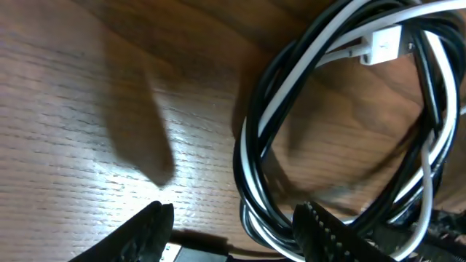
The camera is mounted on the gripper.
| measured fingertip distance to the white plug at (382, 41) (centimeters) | 9.1 |
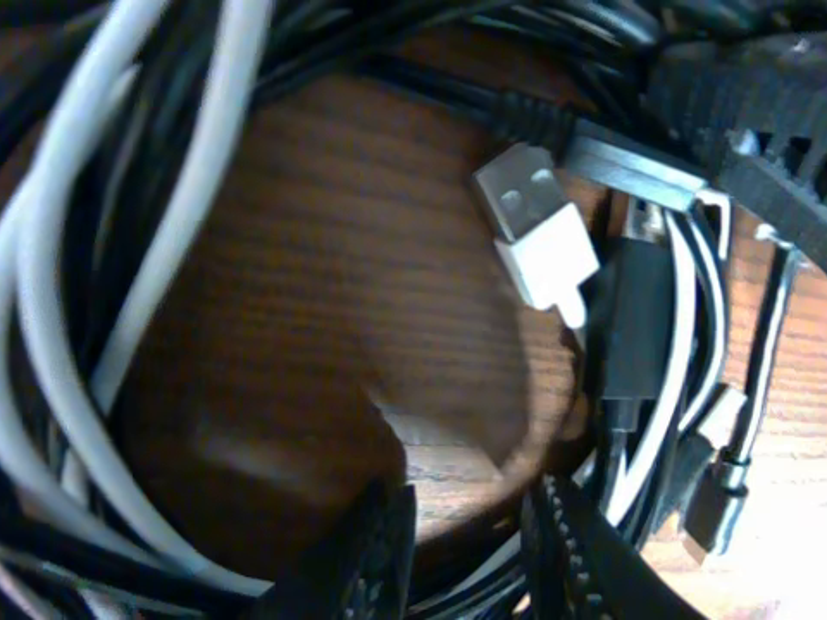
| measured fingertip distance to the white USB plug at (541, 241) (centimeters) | 4.7 |
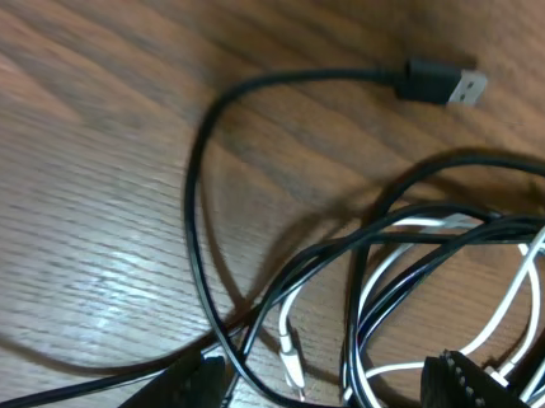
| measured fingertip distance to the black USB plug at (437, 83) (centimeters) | 12.1 |
